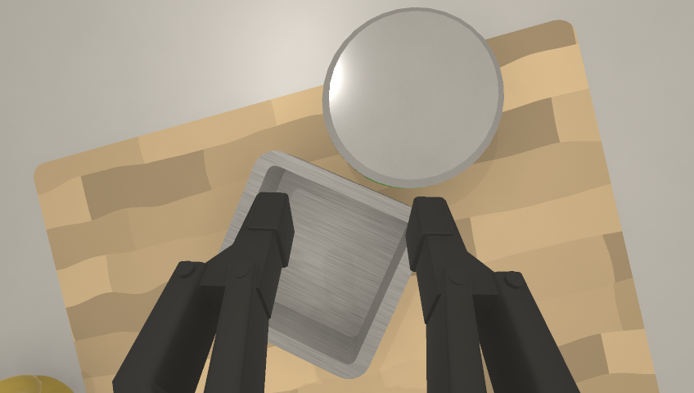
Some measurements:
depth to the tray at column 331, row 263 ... 18 cm
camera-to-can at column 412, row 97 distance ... 14 cm
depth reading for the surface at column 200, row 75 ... 18 cm
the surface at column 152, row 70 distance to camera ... 19 cm
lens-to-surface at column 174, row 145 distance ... 19 cm
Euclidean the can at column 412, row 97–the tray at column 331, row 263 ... 10 cm
